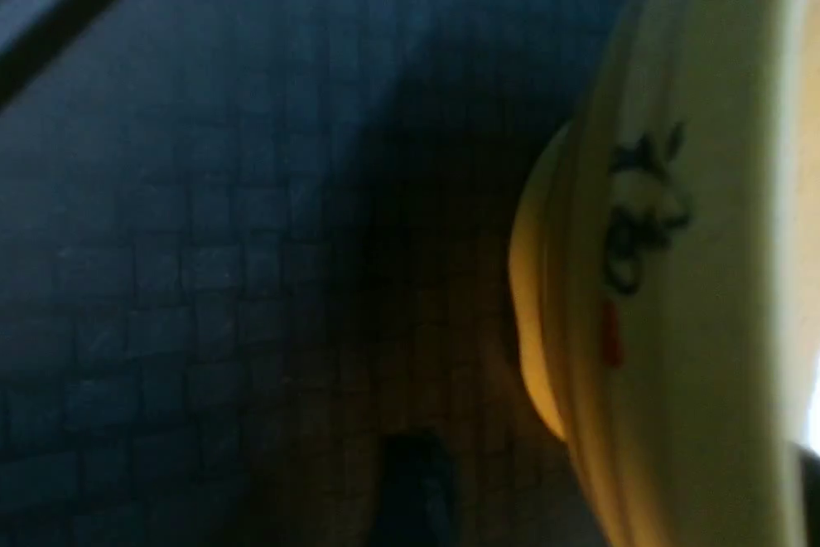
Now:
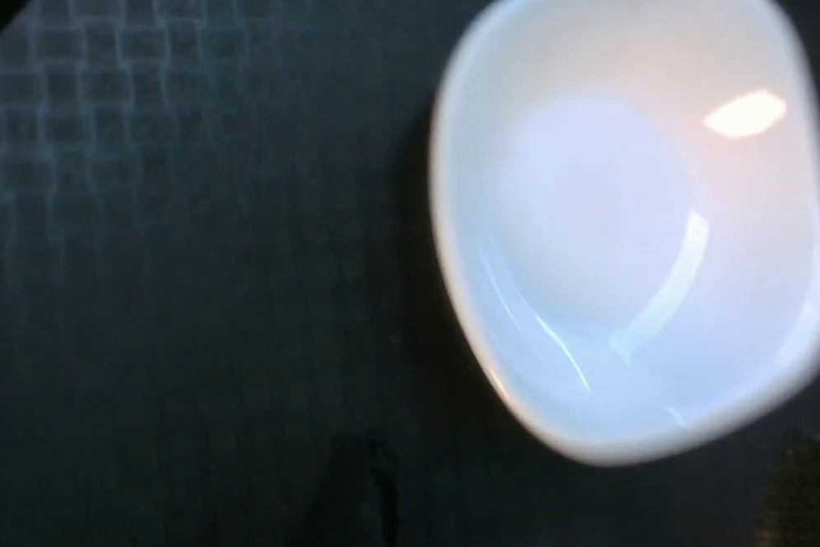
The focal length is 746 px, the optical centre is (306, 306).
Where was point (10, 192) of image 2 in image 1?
out of view
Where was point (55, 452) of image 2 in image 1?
out of view
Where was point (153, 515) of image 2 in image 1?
out of view
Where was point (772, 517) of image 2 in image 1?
on the gripper
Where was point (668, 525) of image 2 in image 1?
out of view
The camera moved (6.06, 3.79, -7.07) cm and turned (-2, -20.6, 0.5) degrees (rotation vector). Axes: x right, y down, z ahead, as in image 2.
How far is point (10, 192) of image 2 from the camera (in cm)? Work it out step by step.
Same point in image 1: out of view, so can't triangulate
Estimated depth ≈ 18.2 cm
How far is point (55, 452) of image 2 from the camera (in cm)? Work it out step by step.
Same point in image 1: out of view, so can't triangulate
Estimated depth ≈ 18.5 cm
